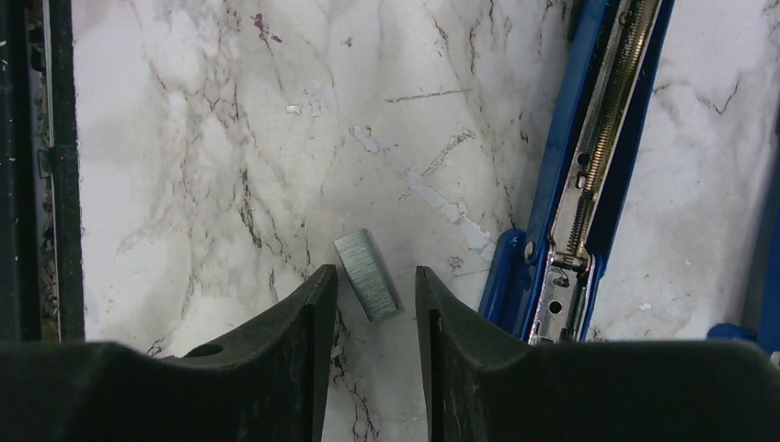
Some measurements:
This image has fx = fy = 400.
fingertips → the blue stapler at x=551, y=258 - 6.1 cm
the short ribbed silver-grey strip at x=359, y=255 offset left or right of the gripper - 0.7 cm left
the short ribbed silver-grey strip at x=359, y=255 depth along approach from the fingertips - 0.7 cm
